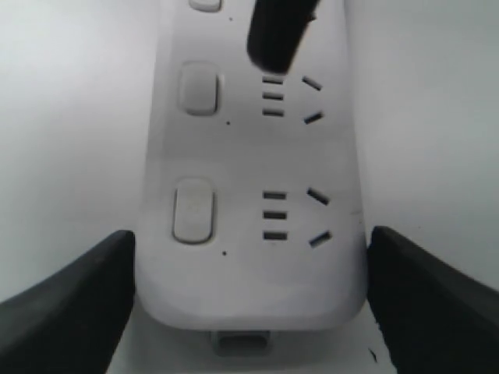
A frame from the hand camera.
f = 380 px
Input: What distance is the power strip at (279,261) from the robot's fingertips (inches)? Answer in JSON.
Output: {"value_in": 0.4}
